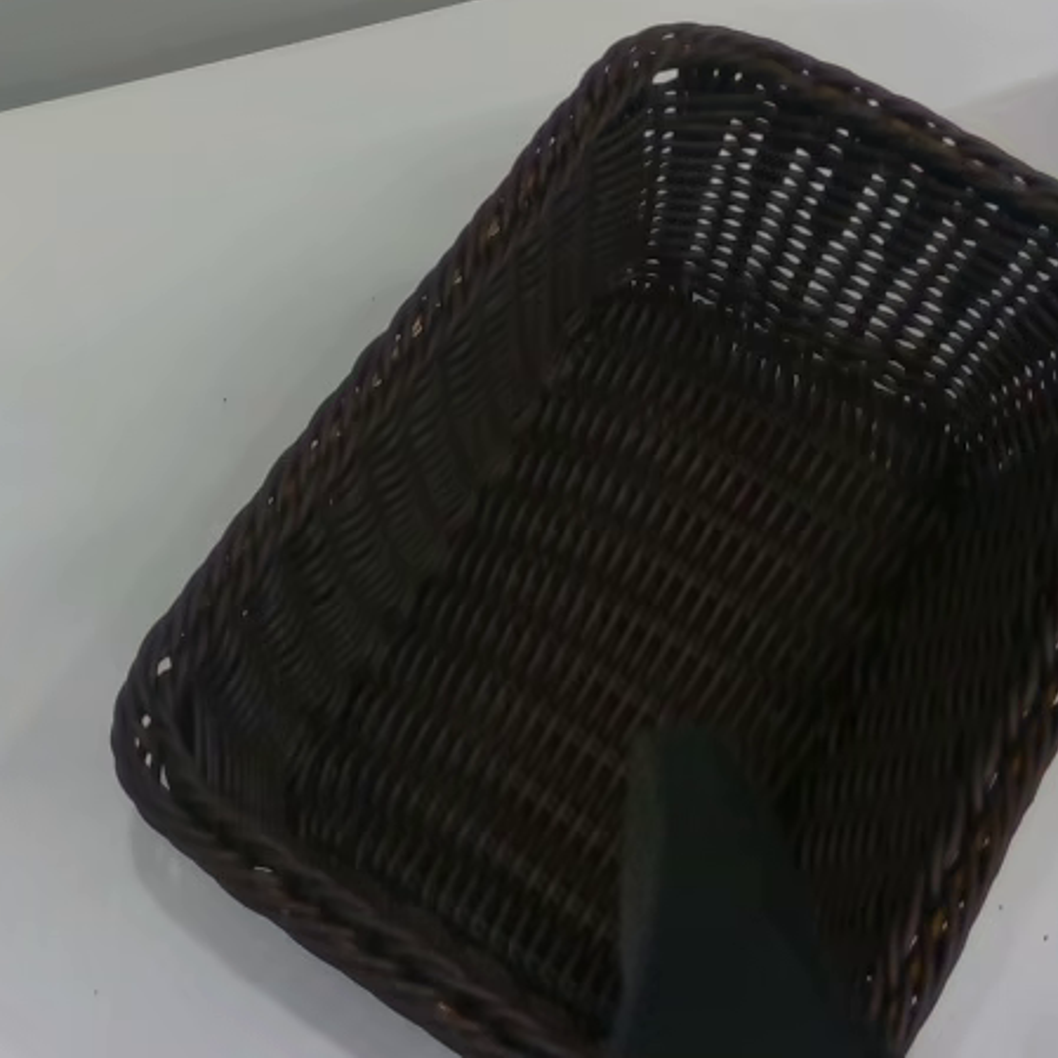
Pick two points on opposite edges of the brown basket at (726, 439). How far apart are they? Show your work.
Actual span ≈ 22.0 cm
Opposite edges: (341, 387), (1040, 772)
Apparent span = √((1040 − 341)² + (772 − 387)²) = 798 px
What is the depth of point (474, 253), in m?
0.467
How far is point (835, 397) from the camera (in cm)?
53.9
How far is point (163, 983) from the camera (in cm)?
46.1
